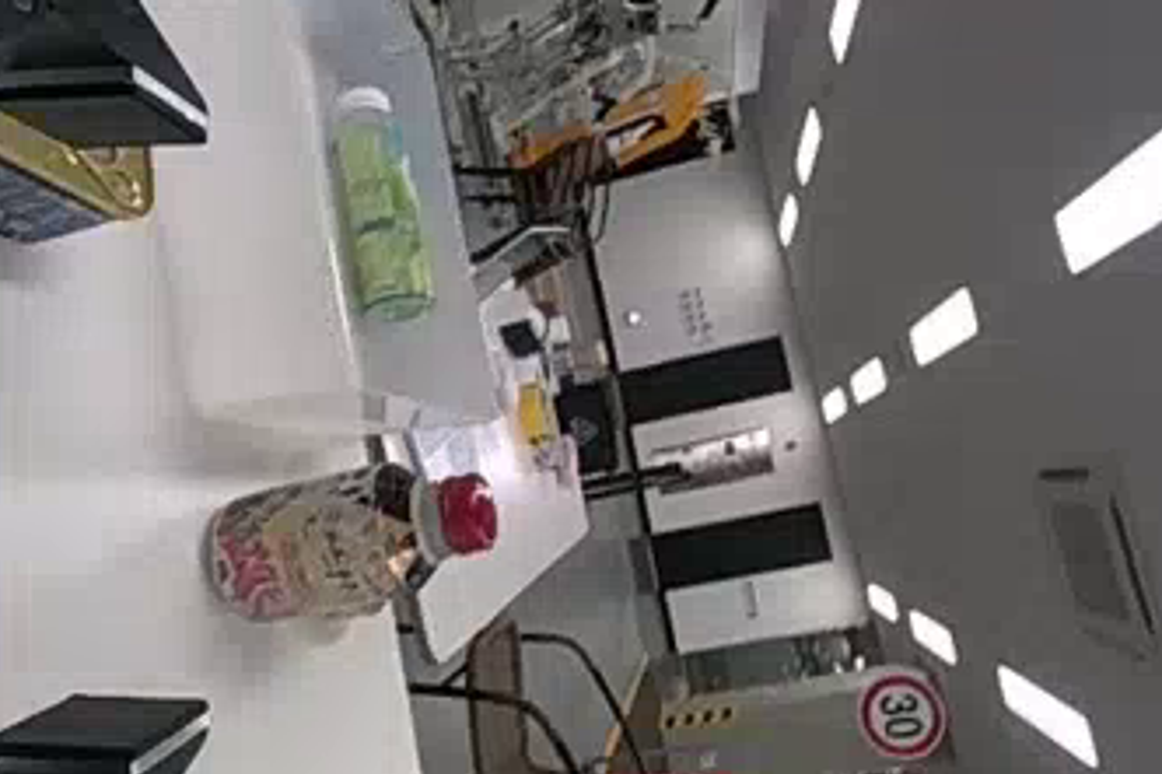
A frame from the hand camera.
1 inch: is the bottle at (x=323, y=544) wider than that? Yes
